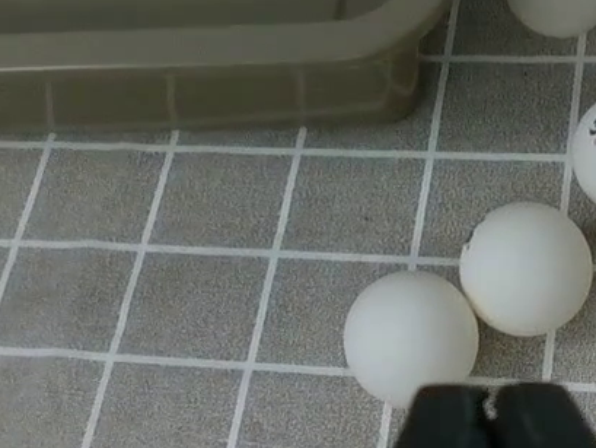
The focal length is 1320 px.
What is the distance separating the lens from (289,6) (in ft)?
1.624

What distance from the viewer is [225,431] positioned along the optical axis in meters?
0.427

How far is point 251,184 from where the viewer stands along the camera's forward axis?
0.465 m

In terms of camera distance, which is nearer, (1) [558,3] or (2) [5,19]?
(1) [558,3]

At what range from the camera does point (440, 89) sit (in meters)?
0.459

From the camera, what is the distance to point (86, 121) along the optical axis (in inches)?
18.74

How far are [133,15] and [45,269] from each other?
0.107 meters

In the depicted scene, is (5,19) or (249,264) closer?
(249,264)

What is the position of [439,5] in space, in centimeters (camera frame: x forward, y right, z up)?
(36.4, 3.9, 6.1)

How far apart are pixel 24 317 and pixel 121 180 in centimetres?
5.8

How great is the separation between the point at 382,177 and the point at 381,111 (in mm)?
23

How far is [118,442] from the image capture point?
43.5 cm

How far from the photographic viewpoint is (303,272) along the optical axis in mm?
443

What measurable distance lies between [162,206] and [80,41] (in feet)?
0.297

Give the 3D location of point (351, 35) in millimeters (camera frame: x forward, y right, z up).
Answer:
(368, 15, 53)

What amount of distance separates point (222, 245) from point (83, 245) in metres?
0.051

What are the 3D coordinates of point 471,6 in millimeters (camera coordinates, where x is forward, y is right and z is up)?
(472, 62, 79)

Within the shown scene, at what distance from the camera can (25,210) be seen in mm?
487

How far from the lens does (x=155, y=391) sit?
0.440m

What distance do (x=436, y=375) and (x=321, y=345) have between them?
5.6cm
